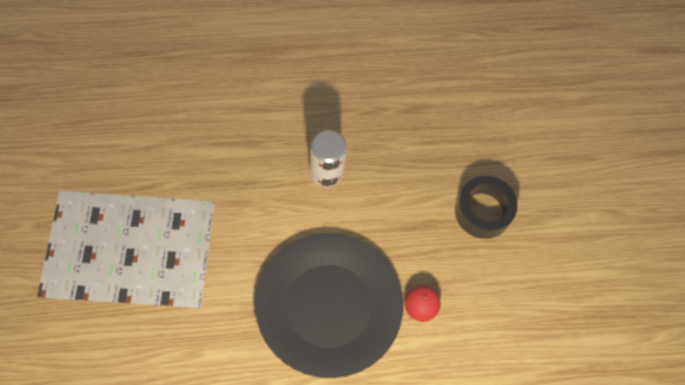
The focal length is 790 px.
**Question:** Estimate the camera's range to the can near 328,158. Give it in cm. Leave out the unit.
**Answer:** 144

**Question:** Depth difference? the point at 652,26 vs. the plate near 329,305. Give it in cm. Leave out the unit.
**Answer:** 29

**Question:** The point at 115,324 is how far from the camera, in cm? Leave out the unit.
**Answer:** 142

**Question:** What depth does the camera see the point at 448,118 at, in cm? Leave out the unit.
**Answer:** 162

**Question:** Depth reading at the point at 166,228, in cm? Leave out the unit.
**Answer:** 149

